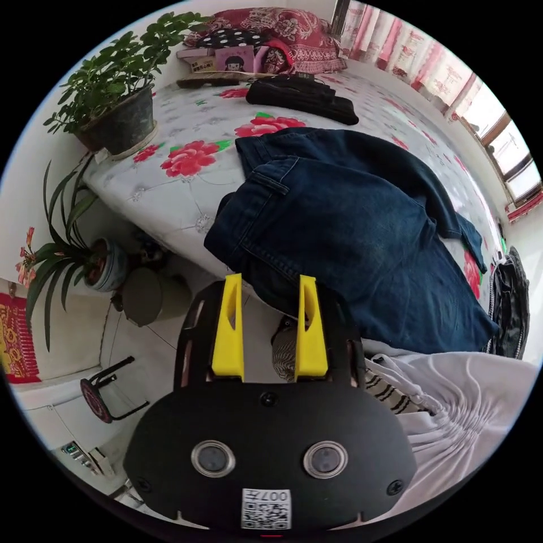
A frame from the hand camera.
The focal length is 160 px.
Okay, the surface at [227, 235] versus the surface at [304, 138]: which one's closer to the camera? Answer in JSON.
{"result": "surface at [227, 235]"}
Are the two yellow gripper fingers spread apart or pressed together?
Spread apart
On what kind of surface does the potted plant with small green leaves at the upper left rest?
A white surface with red flowers
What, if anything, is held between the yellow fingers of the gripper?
Nothing appears to be held
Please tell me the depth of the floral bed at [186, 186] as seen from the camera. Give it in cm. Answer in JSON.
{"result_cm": 25.6}
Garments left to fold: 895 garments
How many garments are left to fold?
895 garments
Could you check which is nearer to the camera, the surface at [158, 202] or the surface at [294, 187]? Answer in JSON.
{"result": "surface at [294, 187]"}
